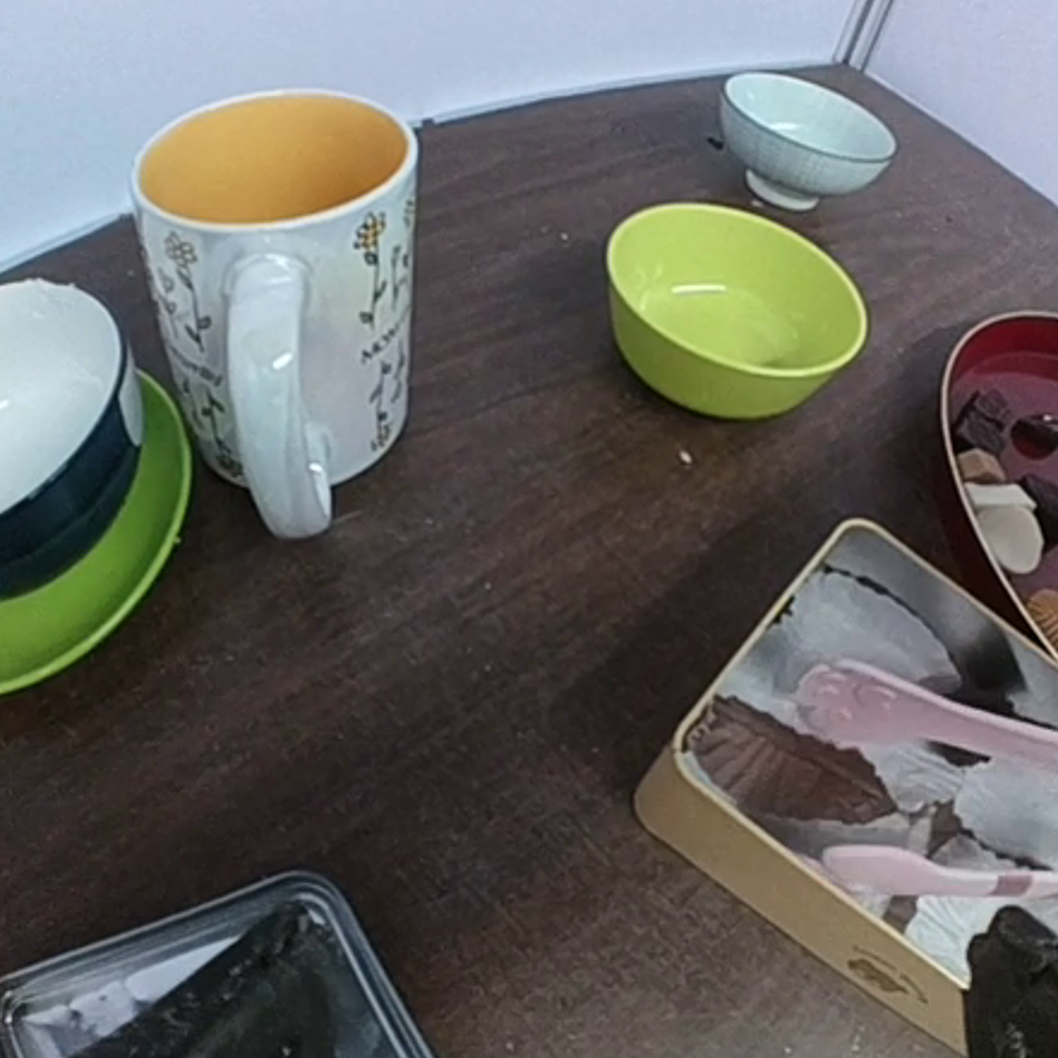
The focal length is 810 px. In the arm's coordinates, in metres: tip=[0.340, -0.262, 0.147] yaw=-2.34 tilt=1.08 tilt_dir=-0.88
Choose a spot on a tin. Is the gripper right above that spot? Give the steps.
Tin: at (790, 893)
Where the gripper would land: (547, 1019)
Offset right in the picture ≈ 0.064 m
Offset up in the picture ≈ 0.035 m
Picture right, in the arm's axes = (cos(yaw), sin(yaw)) = (cos(-2.34), sin(-2.34)) = (-0.696, -0.718)
Picture up, in the arm's axes = (-sin(yaw), cos(yaw)) = (0.718, -0.696)
Move = offset right · picture right + offset up · picture up = 0.064 · (-0.696, -0.718) + 0.035 · (0.718, -0.696) = (-0.019, -0.070) m
Target = tip + move = (0.340, -0.262) + (-0.019, -0.070) = (0.321, -0.332) m
Length of the move = √((-0.019)² + (-0.070)²) = 0.073 m
Lined up (within 0.02 m)? 0.073 ≥ 0.02, so no
